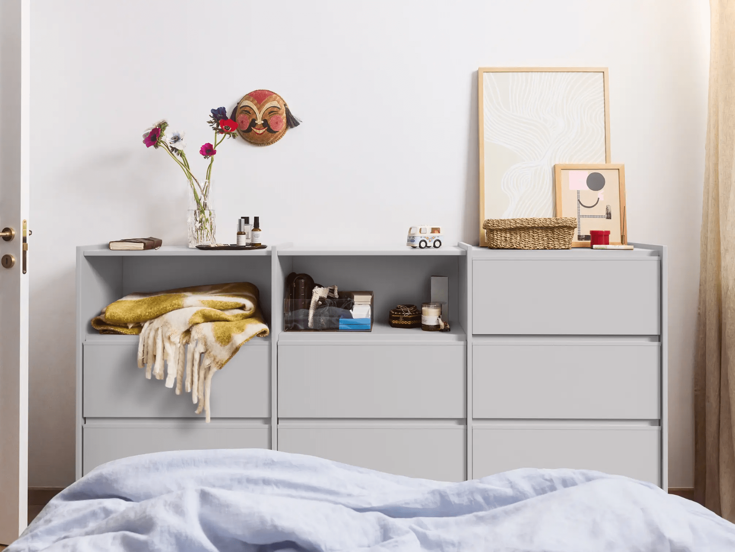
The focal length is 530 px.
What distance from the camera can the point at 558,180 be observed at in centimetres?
219

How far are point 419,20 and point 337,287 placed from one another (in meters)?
1.16

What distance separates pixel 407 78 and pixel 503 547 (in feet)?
6.23

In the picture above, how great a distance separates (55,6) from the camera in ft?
7.33

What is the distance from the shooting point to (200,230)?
2.09 m

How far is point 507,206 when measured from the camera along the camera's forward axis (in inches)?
87.0

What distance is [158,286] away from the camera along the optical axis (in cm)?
225

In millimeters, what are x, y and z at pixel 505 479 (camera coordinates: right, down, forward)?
(249, 366, 962)

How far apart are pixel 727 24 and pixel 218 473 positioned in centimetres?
236

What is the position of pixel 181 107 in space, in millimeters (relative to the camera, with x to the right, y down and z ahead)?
(-779, -707, 2238)

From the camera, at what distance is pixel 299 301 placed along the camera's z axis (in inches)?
78.4

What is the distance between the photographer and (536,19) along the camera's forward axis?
2223mm

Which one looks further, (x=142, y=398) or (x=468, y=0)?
(x=468, y=0)

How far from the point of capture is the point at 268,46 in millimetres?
2227

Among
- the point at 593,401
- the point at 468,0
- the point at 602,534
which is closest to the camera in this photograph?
the point at 602,534

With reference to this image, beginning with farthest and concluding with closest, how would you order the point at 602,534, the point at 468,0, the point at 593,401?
the point at 468,0, the point at 593,401, the point at 602,534

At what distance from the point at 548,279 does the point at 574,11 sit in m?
1.20

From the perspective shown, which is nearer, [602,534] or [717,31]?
[602,534]

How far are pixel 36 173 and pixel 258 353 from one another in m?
1.29

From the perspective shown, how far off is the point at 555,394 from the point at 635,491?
3.40 ft

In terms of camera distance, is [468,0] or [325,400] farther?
[468,0]

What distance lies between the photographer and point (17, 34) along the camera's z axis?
1.81 m

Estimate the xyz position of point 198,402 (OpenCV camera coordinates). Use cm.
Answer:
(-59, 44, 187)
